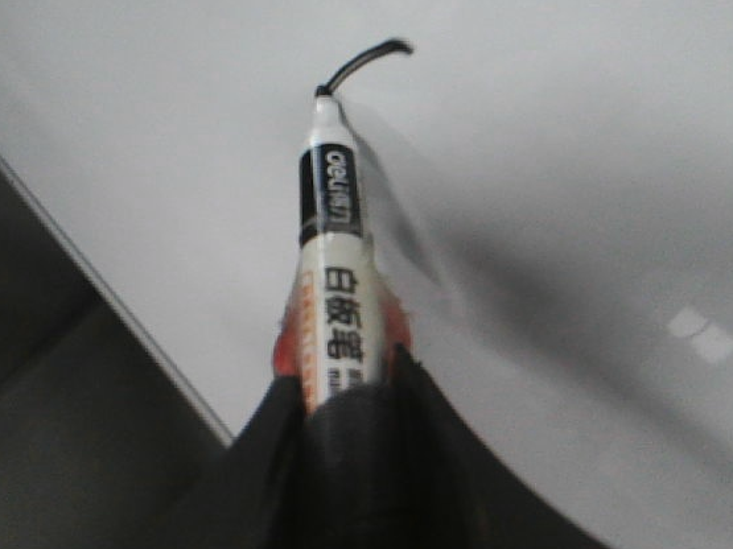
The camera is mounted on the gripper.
between the spot at pixel column 650, row 82 and the spot at pixel column 639, row 420 which is further from camera
Reply in plain English.
Probably the spot at pixel column 639, row 420.
The spot at pixel column 239, row 548 closer than the spot at pixel column 701, row 102?
Yes.
The spot at pixel column 527, row 197 is how far from the camera? Reply in plain English.
Close to 0.14 meters.
Estimate the distance between the camera and the spot at pixel column 469, row 251. Reply in plain English.
Maybe 0.16 meters.
Estimate how far from the lens the spot at pixel column 666, row 143 is. Reply in plain English.
The camera is 0.12 meters from the spot at pixel column 666, row 143.
Report the point-to-point distance between the spot at pixel column 639, row 420 and the spot at pixel column 527, row 197. Reply in plain English.
The distance is about 0.05 meters.
